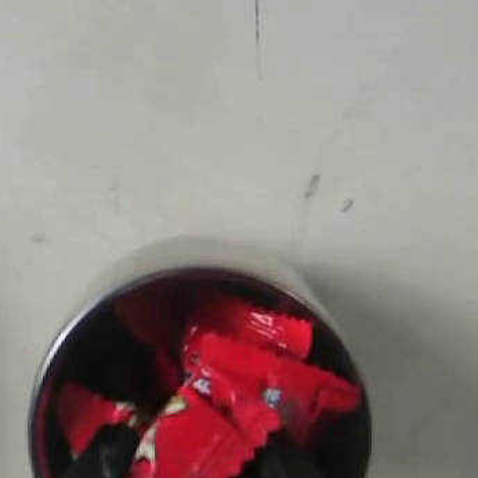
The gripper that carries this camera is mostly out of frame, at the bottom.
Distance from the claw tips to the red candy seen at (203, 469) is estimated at two centimetres.
